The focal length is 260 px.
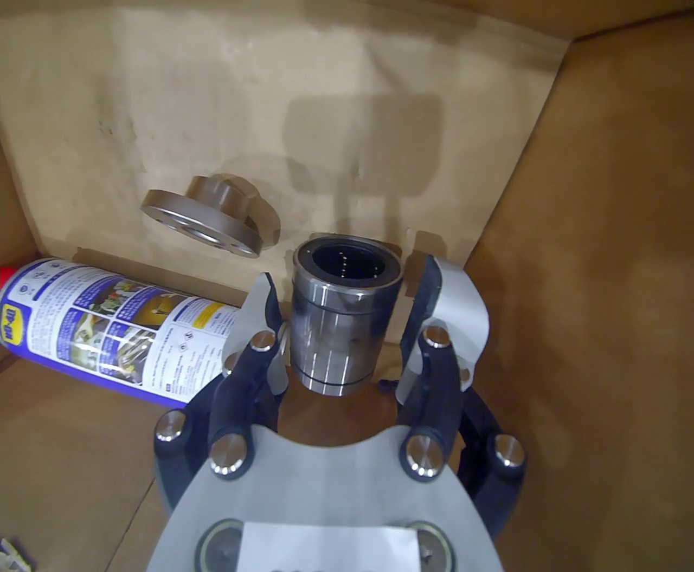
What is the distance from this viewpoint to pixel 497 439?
0.07 metres

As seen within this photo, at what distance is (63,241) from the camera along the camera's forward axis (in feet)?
0.54

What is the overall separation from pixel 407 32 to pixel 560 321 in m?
0.12

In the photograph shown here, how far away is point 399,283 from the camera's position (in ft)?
0.35

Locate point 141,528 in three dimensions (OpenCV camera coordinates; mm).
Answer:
(-94, 121, 113)

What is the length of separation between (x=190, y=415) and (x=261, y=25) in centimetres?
14.3

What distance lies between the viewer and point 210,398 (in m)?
0.08

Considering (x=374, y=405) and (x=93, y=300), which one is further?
(x=374, y=405)

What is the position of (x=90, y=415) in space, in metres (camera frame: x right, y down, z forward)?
(-0.150, 0.084, 0.148)

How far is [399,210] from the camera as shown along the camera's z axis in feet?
0.43

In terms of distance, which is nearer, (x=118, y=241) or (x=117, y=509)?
(x=117, y=509)

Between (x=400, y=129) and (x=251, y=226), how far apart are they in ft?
0.29

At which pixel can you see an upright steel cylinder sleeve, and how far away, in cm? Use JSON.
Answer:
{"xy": [342, 319], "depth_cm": 10.6}

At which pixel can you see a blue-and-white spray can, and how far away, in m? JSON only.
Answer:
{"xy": [108, 331], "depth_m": 0.125}

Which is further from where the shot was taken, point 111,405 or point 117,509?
point 111,405

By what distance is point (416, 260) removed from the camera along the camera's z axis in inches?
5.71

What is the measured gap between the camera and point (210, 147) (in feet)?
0.41

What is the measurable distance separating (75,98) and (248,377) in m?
0.16

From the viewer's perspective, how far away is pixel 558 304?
78mm

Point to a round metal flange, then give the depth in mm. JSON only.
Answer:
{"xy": [210, 222], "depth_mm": 108}
